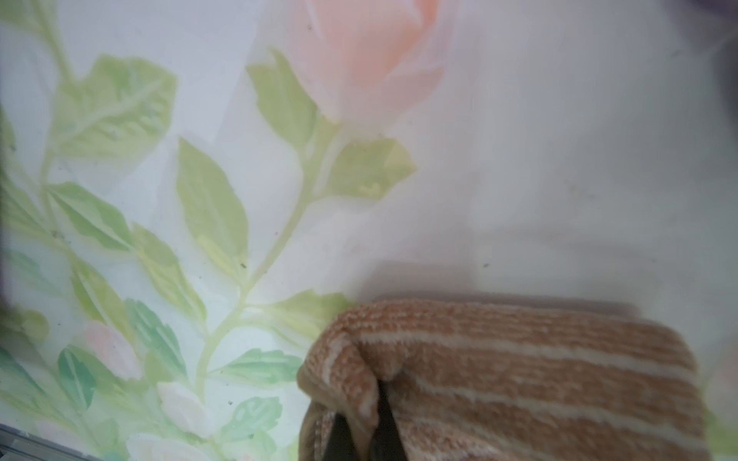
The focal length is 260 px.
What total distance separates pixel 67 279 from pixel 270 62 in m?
0.144

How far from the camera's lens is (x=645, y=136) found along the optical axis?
0.206ft

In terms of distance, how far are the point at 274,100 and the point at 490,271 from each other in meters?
0.082

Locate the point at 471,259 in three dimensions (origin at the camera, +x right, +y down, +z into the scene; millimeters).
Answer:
(35, 7, 83)

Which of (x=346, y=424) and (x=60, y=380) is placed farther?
(x=60, y=380)

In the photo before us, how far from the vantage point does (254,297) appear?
10.6 cm

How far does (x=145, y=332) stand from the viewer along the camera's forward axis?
12.9 cm

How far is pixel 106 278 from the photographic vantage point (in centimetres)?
11.9

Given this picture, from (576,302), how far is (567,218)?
2.8cm

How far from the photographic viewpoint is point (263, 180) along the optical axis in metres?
0.085

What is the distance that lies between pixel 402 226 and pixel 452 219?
0.050 feet

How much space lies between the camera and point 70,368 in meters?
0.156

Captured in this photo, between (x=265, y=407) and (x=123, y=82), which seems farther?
(x=265, y=407)

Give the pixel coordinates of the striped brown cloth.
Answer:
(519, 379)

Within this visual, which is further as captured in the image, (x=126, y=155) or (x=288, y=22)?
(x=126, y=155)

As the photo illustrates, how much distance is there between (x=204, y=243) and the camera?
10.0 cm

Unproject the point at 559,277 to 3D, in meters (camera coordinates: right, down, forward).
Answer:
(0.061, 0.012, 0.080)

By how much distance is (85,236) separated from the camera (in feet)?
0.363
